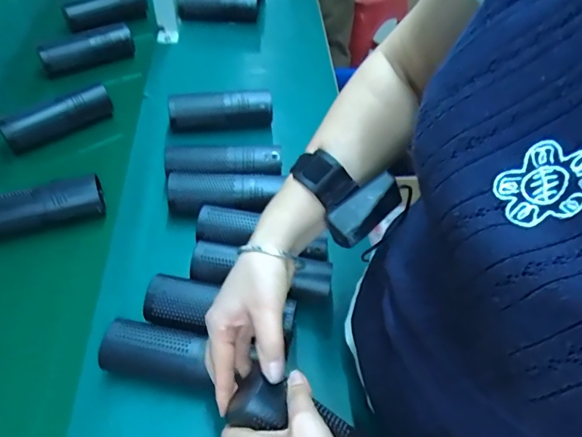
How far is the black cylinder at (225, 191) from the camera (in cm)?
59.8
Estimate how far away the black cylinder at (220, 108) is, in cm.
70.1
